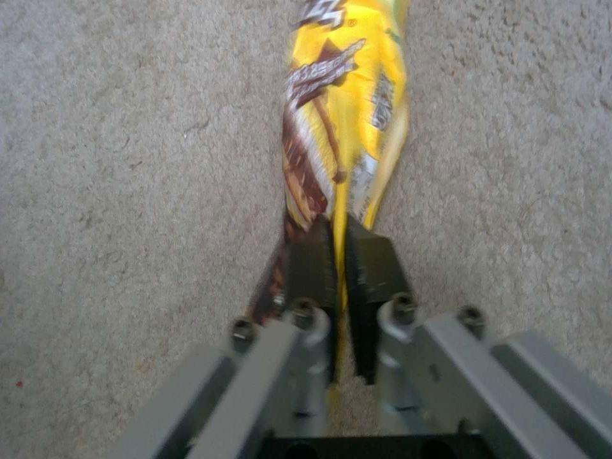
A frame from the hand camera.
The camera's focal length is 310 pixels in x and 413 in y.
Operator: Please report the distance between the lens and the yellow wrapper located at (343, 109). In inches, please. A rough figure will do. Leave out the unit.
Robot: 5
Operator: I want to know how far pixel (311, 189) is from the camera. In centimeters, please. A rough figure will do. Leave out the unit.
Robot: 12
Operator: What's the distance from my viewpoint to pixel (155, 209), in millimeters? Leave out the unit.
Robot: 143
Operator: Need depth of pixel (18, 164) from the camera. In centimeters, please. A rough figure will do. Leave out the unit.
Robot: 15
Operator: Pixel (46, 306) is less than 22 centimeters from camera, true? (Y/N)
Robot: Y.
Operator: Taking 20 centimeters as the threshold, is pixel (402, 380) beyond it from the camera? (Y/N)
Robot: N.
